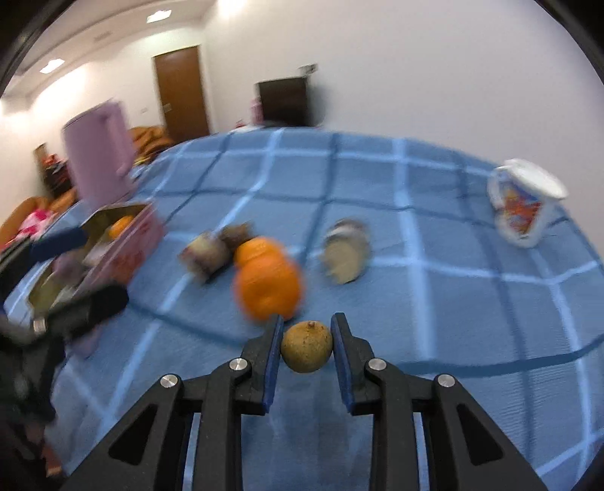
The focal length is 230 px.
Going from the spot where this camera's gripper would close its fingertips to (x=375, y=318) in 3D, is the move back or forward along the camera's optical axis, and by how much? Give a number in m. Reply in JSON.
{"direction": "forward", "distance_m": 0.035}

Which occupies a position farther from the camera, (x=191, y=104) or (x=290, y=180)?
(x=191, y=104)

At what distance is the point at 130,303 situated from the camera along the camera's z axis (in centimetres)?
18.2

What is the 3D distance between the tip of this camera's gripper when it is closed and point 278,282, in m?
0.03

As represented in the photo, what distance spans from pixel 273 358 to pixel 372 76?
1.58 meters

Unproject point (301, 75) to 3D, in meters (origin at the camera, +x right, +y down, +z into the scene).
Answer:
(-0.034, -1.504, 1.449)

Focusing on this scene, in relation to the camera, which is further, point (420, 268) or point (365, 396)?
point (420, 268)

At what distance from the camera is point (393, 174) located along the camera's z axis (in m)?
0.31

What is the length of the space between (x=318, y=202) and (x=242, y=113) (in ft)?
10.06

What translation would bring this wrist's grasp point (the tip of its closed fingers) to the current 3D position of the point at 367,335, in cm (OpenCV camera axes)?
(4.3, 1.7, 2.5)

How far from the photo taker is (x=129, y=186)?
1.226ft

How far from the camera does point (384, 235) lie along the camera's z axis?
9.27 inches

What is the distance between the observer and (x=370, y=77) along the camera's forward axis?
1071 mm

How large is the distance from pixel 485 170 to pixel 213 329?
1.424 feet

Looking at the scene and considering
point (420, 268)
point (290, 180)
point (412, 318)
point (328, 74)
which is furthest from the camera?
point (328, 74)

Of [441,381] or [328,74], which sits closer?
[441,381]

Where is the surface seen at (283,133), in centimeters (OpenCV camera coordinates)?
(-3.9, -22.3, 36.4)

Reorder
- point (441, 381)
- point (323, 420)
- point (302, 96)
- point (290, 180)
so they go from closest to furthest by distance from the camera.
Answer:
point (441, 381)
point (323, 420)
point (290, 180)
point (302, 96)

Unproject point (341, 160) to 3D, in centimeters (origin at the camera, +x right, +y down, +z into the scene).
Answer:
(5.7, -15.5, 33.3)

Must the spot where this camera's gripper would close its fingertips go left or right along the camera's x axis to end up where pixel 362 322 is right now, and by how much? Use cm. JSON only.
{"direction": "right", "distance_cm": 4.1}

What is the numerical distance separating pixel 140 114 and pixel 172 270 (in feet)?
14.68

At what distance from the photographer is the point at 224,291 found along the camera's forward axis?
0.627 ft

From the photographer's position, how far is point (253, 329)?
6.42 inches

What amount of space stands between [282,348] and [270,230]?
166 millimetres

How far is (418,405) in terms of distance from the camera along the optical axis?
6.0 cm

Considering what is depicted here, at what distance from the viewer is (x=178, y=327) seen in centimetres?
16.3

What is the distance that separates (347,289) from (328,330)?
0.08 metres
